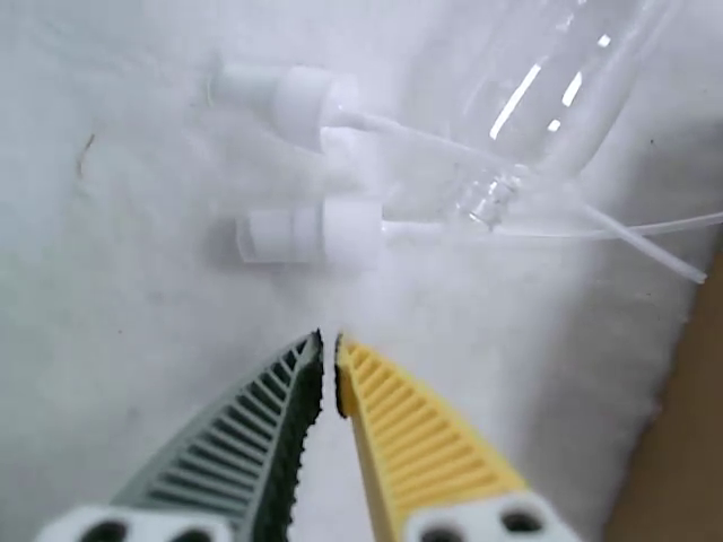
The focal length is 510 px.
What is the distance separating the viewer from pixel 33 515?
155mm

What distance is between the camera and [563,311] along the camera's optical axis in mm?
157

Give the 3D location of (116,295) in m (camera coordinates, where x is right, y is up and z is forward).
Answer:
(-0.072, -0.009, 0.157)

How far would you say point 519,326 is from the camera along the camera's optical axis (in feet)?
0.52

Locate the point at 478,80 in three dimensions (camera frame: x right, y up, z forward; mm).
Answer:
(39, 57, 159)

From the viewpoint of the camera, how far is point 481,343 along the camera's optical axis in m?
0.16

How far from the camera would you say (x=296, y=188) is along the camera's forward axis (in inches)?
6.20

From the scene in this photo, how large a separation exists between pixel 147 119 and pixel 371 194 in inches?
2.85

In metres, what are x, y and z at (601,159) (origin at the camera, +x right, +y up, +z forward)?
(0.077, 0.033, 0.159)

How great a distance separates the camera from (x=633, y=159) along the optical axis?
0.523 feet

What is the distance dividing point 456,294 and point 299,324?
0.05 meters

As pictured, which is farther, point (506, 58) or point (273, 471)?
point (506, 58)

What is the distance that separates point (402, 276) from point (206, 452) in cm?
8.3

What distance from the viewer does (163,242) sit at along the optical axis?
15.7 centimetres

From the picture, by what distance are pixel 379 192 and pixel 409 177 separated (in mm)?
10

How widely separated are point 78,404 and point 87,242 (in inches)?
1.94

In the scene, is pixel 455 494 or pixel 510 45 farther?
pixel 510 45

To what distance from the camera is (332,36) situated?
6.25 inches

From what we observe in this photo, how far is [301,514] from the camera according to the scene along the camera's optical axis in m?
0.15

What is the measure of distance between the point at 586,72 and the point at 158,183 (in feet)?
0.45

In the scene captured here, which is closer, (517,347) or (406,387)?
(406,387)
